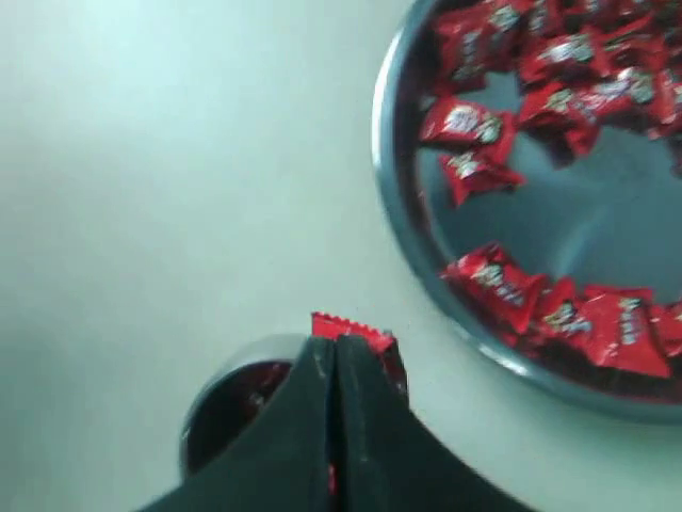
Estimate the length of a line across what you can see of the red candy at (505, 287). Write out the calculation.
Actual size ≈ 3.9 cm
Endpoints: (463, 257), (533, 307)
Apparent size = √((533 - 463)² + (307 - 257)²) = 86 px
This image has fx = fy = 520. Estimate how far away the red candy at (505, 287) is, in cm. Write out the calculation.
Distance = focal length · actual size / apparent size = 520 · 3.9 / 86 = 23.6 cm
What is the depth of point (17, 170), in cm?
27.7
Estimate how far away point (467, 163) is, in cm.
25.8
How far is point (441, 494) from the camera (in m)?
0.06
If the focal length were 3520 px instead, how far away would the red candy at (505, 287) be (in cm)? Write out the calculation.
Distance = focal length · actual size / apparent size = 3520 · 3.9 / 86 = 159.6 cm
